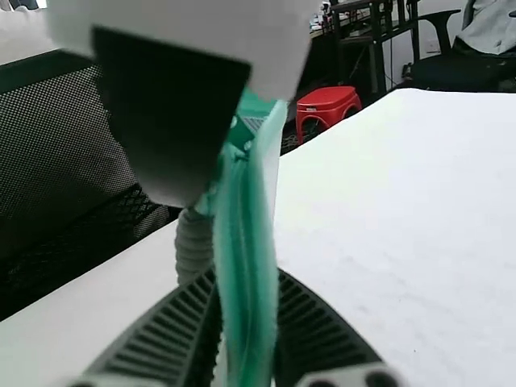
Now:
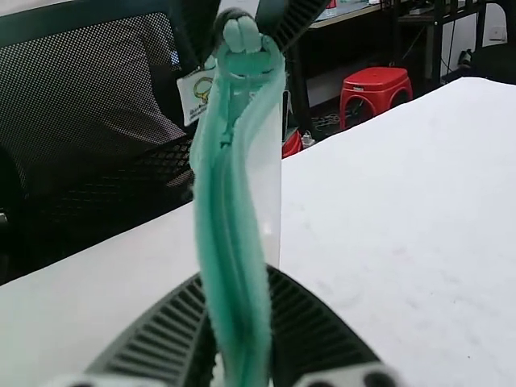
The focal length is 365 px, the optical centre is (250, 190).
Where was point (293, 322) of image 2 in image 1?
on the gripper
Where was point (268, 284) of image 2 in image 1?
on the gripper
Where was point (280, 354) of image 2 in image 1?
on the gripper
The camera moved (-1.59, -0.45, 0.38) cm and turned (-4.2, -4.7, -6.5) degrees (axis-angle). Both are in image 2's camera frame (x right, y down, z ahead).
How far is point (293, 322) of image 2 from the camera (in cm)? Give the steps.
In image 1: it moves with the camera, so can't triangulate
Depth ~ 9.7 cm
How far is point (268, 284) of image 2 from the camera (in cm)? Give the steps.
In image 1: it moves with the camera, so can't triangulate
Depth ~ 11.0 cm
